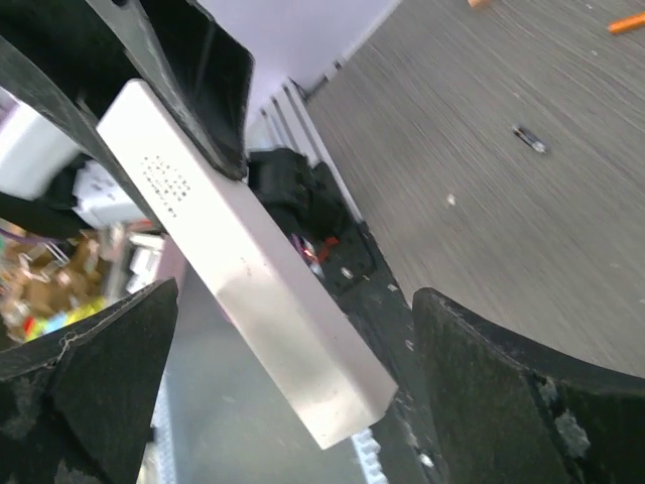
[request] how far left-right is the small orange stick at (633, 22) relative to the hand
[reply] right by 300 mm
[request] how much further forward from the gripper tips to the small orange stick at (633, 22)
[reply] approximately 320 mm
